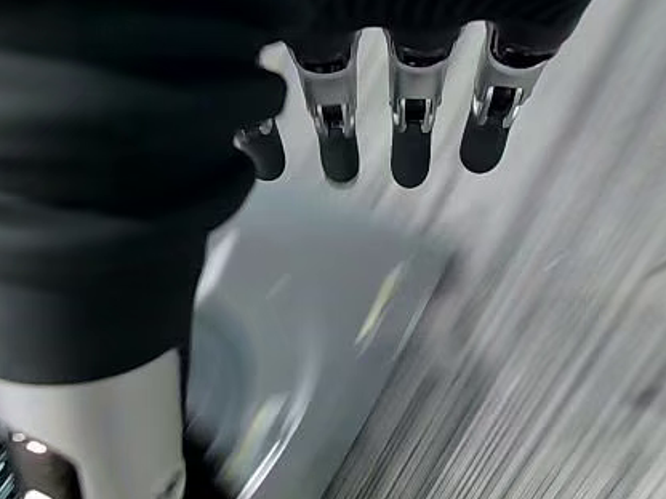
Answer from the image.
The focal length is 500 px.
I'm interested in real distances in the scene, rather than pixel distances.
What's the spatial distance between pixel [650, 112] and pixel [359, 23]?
Roughly 60.5 centimeters.
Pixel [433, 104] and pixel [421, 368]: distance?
56.3 centimeters or so.
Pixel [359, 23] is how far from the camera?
Roughly 8.9 centimeters.
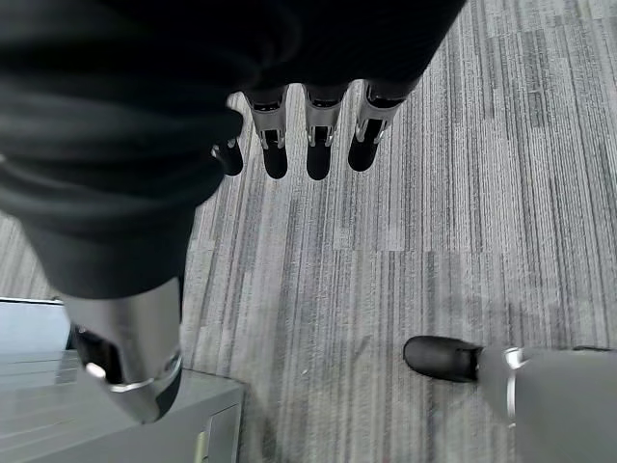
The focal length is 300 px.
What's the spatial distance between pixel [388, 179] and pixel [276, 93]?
Roughly 55.1 centimeters.
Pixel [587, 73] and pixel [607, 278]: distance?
37.8 centimeters or so.
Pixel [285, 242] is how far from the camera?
Roughly 67.7 centimeters.
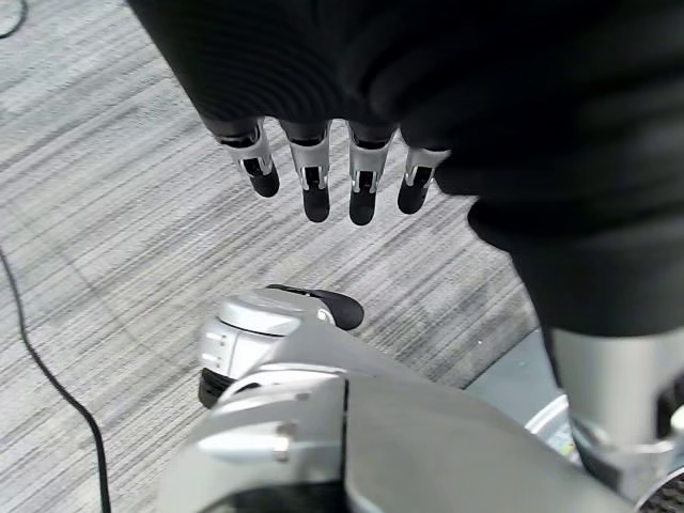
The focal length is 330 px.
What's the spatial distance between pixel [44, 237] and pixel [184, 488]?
Roughly 59.7 centimeters.
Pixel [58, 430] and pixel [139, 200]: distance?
37.6 centimeters or so.
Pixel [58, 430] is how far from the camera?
Roughly 51.3 centimeters.
